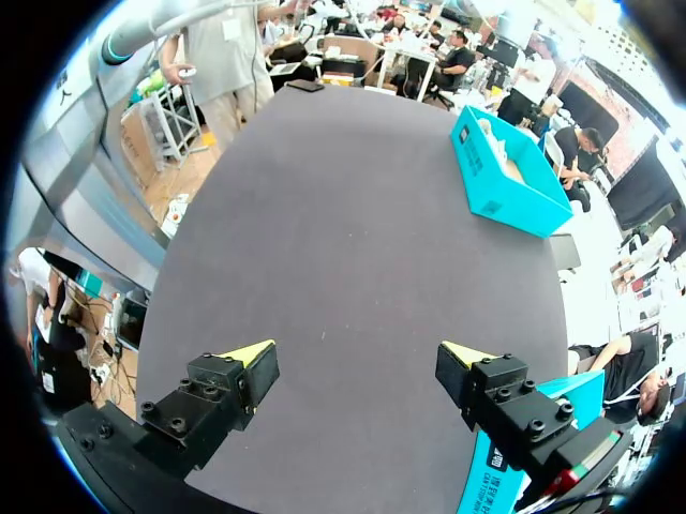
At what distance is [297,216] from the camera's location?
0.411 metres

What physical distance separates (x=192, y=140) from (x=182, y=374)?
2.263 metres

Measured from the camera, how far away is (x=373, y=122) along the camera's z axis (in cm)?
59.5

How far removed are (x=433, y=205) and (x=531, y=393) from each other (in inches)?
18.60

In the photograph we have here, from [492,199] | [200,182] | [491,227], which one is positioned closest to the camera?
[492,199]

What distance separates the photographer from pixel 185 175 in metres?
1.318

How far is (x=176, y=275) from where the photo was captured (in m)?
0.322

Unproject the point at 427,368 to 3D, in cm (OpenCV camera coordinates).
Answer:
(11.2, 17.2, 32.8)

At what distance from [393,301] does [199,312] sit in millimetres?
334

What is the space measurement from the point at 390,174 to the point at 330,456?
57.6 cm

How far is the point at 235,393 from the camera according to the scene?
66 millimetres

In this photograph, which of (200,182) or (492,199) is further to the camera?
(200,182)

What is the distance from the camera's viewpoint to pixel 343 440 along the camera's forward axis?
26.3 centimetres

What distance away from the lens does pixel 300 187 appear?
1.449ft

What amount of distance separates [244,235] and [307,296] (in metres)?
0.168

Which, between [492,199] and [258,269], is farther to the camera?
[492,199]

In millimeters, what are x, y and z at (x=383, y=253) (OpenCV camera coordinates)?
(44, -19, 405)

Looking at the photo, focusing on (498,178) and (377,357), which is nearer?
(377,357)

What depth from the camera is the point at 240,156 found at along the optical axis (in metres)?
0.463

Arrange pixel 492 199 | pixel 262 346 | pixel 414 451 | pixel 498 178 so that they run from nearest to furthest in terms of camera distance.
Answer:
pixel 262 346 → pixel 414 451 → pixel 498 178 → pixel 492 199

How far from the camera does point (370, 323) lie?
0.348 meters

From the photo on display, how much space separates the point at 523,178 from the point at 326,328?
0.809 metres

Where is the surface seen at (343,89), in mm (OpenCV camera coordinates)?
(-59, -687, 695)
